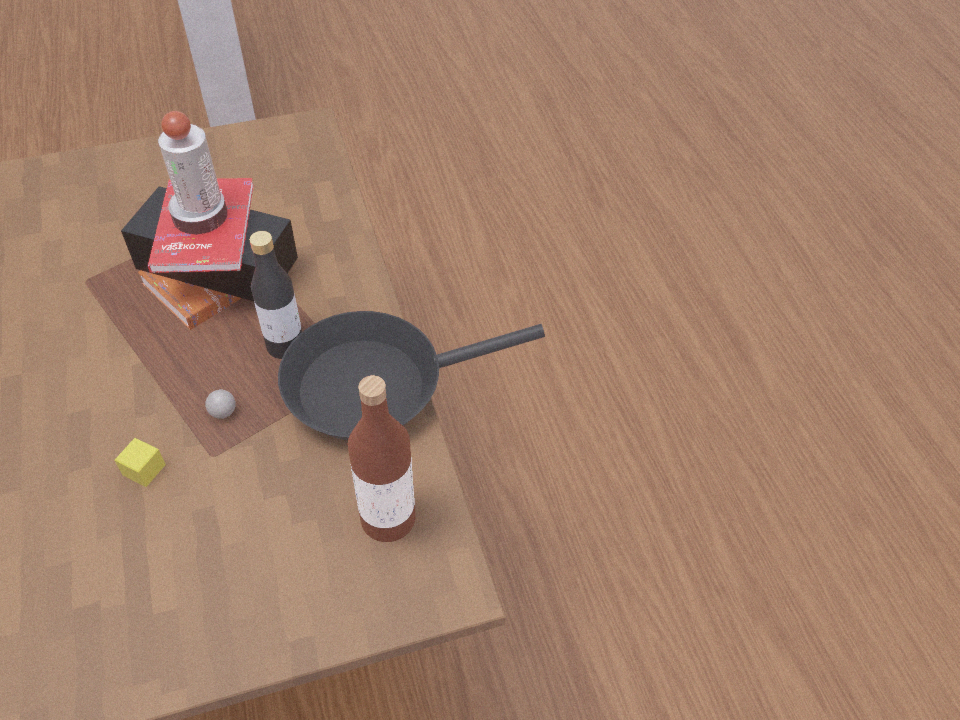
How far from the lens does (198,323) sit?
1.461 m

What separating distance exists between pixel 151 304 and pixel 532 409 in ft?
3.580

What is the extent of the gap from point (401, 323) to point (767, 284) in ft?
5.033

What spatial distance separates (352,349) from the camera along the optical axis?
1433 mm

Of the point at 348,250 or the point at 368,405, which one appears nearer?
the point at 368,405

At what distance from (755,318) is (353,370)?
58.53 inches

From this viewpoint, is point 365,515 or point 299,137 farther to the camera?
point 299,137

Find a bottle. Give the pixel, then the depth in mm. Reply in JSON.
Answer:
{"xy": [381, 467], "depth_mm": 1084}

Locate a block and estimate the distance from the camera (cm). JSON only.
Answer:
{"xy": [140, 462], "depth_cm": 125.1}

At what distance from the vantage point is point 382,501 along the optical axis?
3.752 feet

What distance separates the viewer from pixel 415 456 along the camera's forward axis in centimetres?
131.6

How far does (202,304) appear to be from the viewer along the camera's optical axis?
1454 millimetres

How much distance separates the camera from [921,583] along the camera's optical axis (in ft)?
6.689

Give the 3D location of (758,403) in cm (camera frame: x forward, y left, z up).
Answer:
(234.5, -72.1, -11.3)

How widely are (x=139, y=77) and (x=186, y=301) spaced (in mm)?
2076

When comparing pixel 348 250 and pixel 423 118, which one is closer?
pixel 348 250

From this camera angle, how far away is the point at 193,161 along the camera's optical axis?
131.1 cm

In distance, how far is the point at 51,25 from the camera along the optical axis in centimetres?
337.7

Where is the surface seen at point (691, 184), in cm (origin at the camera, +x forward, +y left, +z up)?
(288.1, -67.3, 55.8)
